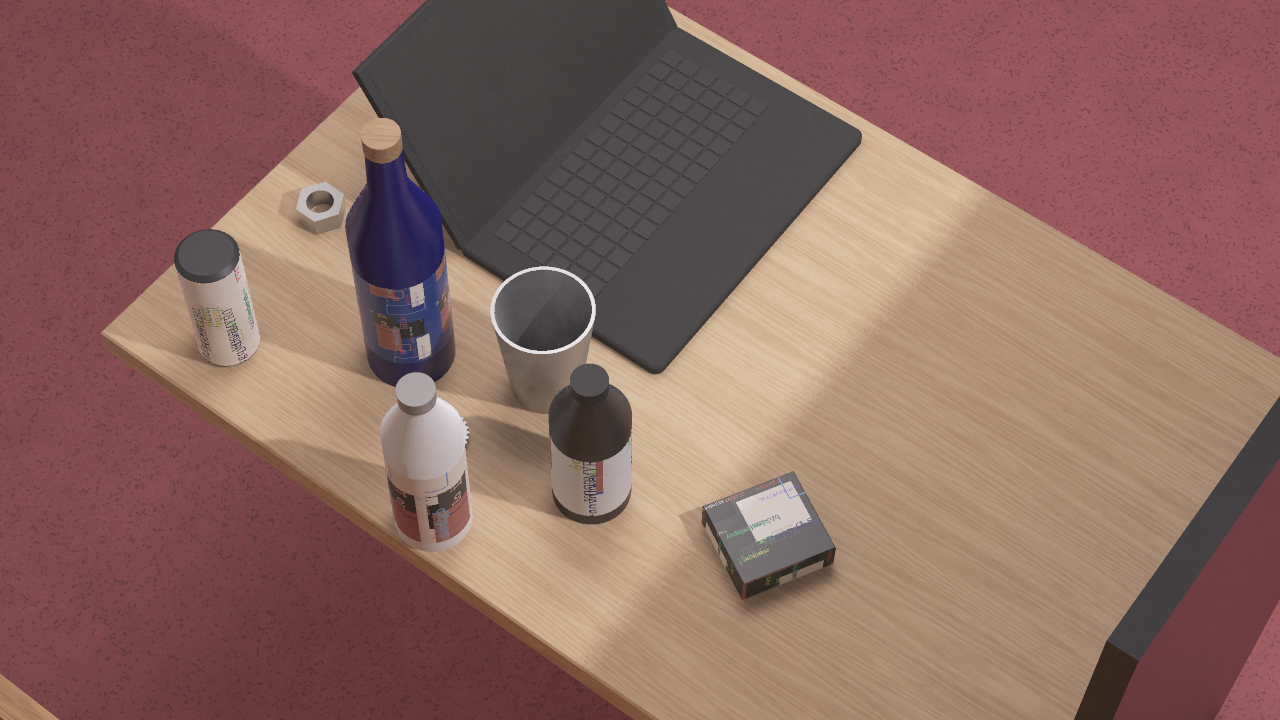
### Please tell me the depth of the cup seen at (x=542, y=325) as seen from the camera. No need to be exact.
194 cm.

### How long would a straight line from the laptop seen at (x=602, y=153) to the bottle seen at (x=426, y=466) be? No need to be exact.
44 cm.

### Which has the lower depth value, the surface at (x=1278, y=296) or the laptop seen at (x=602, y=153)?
The laptop seen at (x=602, y=153).

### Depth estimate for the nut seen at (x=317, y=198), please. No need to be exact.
205 cm.

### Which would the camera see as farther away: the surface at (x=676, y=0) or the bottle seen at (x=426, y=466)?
The surface at (x=676, y=0).

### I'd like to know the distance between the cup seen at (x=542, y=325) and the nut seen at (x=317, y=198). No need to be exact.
26 cm.

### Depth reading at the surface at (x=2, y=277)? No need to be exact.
278 cm.

